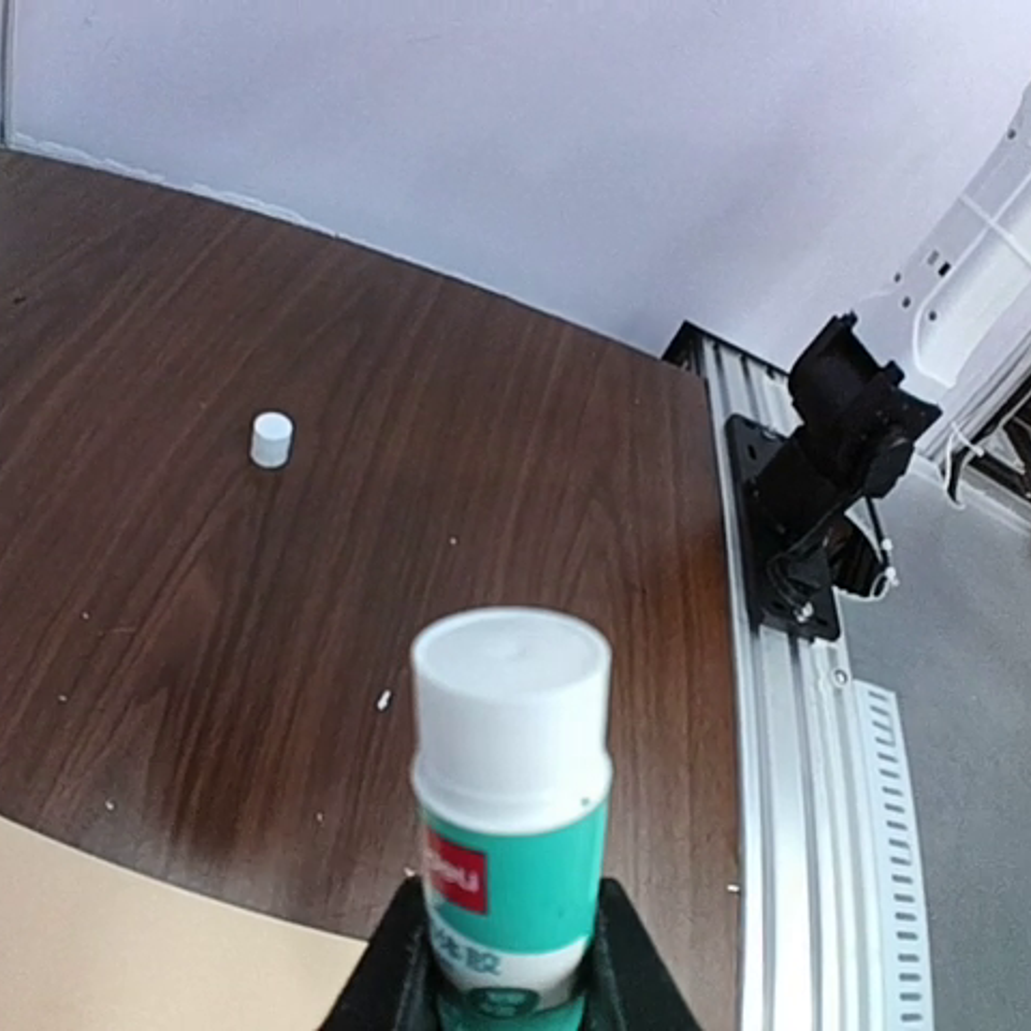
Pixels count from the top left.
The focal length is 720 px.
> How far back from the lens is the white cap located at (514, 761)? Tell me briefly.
About 59 mm.
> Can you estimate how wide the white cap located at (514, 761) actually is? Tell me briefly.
17 mm, roughly.
